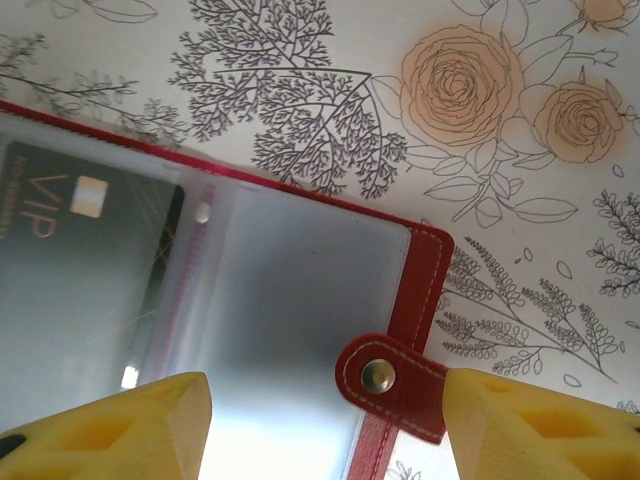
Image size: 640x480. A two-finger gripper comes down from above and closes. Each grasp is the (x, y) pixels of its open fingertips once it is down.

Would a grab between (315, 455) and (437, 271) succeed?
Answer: Yes

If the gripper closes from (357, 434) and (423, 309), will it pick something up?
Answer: Yes

